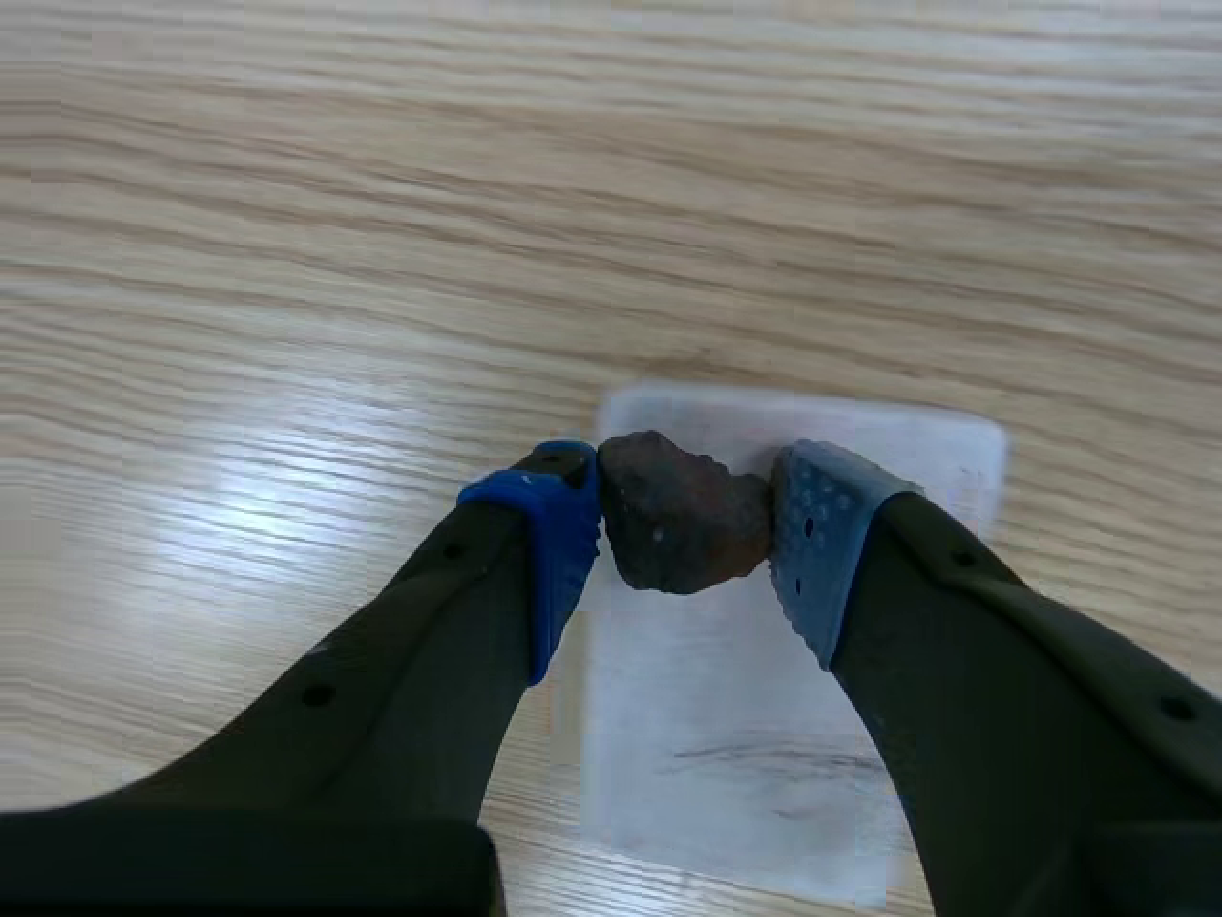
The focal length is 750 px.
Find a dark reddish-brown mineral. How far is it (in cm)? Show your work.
Location: (690, 524)
Edge pixels: (604, 512), (770, 512)
Span in the image = 770 − 604 = 166 px
Actual span ≈ 2.9 cm
Depth = focal length × actual span ÷ span in the image = 750 × 2.9 ÷ 166 = 13.1 cm
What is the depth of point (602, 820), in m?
0.147
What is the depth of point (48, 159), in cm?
14.1
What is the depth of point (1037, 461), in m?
0.119
